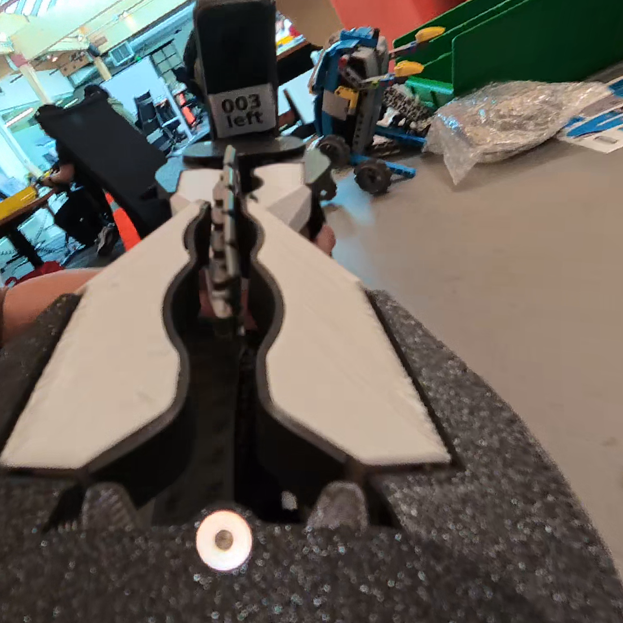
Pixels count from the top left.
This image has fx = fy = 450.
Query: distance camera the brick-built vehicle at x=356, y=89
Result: approximately 444mm
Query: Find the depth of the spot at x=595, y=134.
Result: approximately 408mm
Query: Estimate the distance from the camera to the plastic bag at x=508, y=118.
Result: approximately 406mm
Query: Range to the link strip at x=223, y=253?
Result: approximately 122mm
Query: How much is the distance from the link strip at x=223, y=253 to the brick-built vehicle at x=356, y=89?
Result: approximately 389mm
